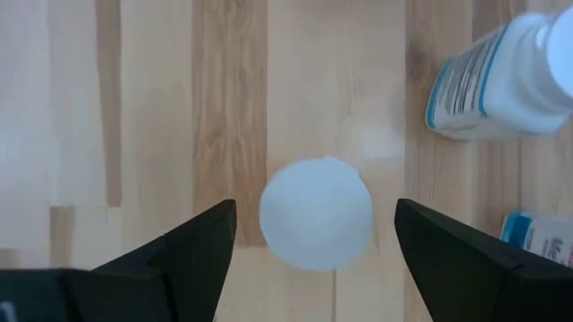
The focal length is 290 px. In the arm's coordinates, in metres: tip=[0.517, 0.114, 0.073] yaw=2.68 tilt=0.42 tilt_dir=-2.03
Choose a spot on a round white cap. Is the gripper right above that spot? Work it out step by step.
Round white cap: pixel (315, 211)
Going straight down, the gripper lands at: (318, 211)
Gap right in the picture ≈ -0.001 m
Gap up in the picture ≈ 0.000 m
Picture right, in the arm's axes = (cos(yaw), sin(yaw)) = (cos(2.68), sin(2.68)) = (-0.895, 0.445)
Picture up, in the arm's axes = (-sin(yaw), cos(yaw)) = (-0.445, -0.895)
Move = gap right * picture right + gap up * picture up = -0.001 * (-0.895, 0.445) + 0.000 * (-0.445, -0.895) = (0.001, 0.000) m
New position = tip + move = (0.517, 0.114) + (0.001, 0.000) = (0.518, 0.114) m
Length of the move = sqrt(0.001^2 + 0.000^2) = 0.001 m
Lined up (within 0.02 m)? 0.001 < 0.02, so yes
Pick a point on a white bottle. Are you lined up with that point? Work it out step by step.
White bottle: pixel (502, 93)
Going straight down, the gripper lands at: (318, 211)
Gap right in the picture ≈ 0.079 m
Gap up in the picture ≈ 0.049 m
Picture right, in the arm's axes = (cos(yaw), sin(yaw)) = (cos(2.68), sin(2.68)) = (-0.895, 0.445)
Picture up, in the arm's axes = (-sin(yaw), cos(yaw)) = (-0.445, -0.895)
Move = gap right * picture right + gap up * picture up = 0.079 * (-0.895, 0.445) + 0.049 * (-0.445, -0.895) = (-0.093, -0.009) m
New position = tip + move = (0.517, 0.114) + (-0.093, -0.009) = (0.424, 0.105) m
Length of the move = sqrt((-0.093)^2 + (-0.009)^2) = 0.093 m
Lined up (within 0.02 m)? 0.093 >= 0.02, so no
